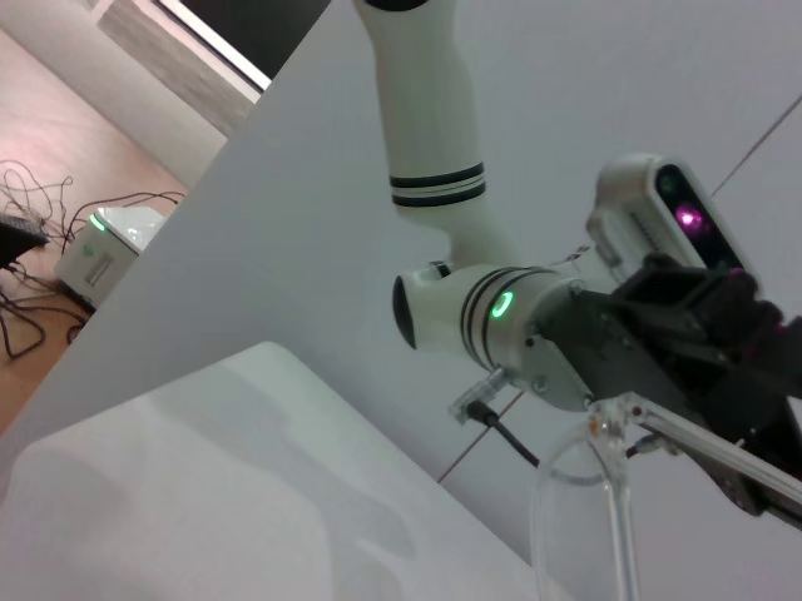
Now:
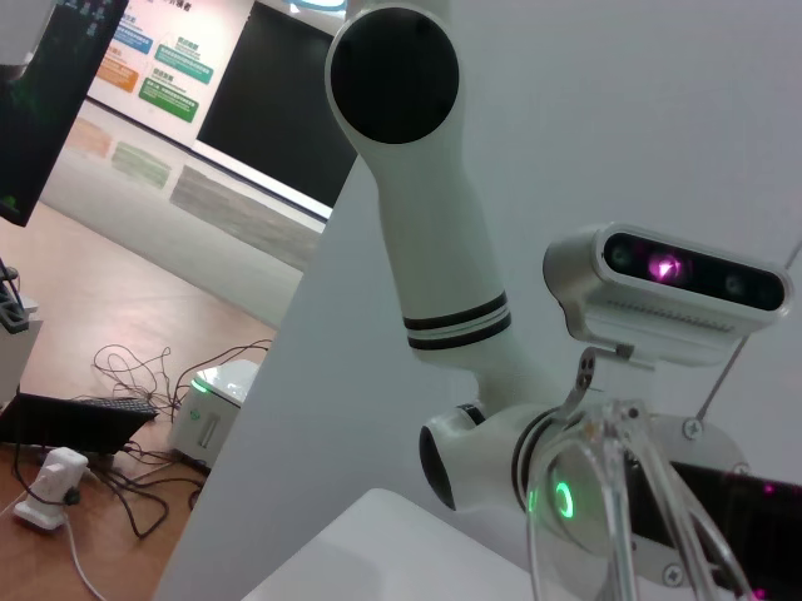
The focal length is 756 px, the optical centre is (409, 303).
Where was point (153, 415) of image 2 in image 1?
[44, 241]
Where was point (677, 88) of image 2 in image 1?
[630, 33]
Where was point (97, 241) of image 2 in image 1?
[12, 48]
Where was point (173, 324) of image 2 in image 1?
[79, 156]
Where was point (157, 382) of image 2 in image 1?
[53, 210]
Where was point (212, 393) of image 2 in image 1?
[110, 233]
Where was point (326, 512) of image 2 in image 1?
[216, 355]
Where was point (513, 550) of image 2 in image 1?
[381, 420]
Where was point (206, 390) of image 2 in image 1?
[104, 228]
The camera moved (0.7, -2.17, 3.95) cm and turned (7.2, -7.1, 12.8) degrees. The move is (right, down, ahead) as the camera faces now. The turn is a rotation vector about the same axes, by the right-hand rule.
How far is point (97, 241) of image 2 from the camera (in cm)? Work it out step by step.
In image 1: (12, 48)
Lens distortion: small
Without the rotation = (12, 48) rotated by (-7.2, 7.1, -12.8) degrees = (101, 236)
Disparity in y = 236 - 241 = -5 px, too small to triangulate
Depth ~ 382.7 cm
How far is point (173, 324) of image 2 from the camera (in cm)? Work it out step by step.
In image 1: (79, 156)
Lens distortion: small
Without the rotation = (79, 156) rotated by (-7.2, 7.1, -12.8) degrees = (175, 319)
Disparity in y = 319 - 324 = -5 px, too small to triangulate
Depth ~ 324.7 cm
